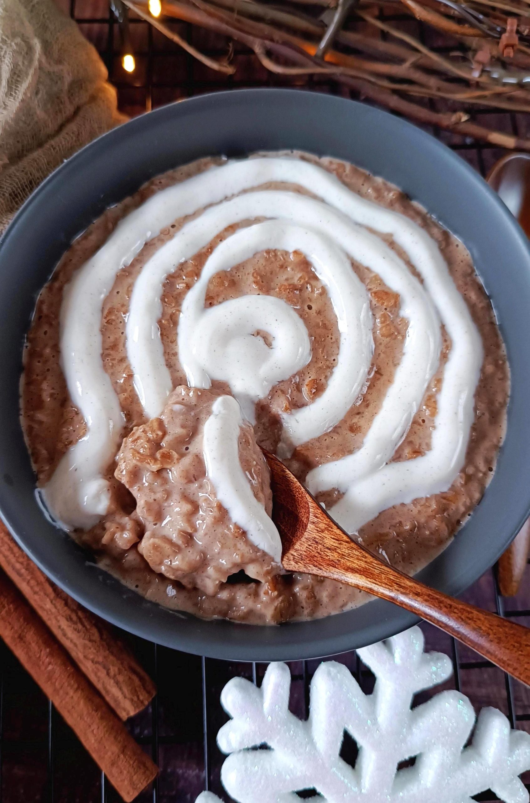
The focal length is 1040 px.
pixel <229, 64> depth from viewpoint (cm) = 37
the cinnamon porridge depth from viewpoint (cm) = 32
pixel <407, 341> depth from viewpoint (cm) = 32
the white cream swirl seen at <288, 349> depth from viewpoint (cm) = 32
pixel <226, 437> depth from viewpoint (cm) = 29
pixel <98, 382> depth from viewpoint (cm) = 31
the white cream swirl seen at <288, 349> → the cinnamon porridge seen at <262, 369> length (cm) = 1
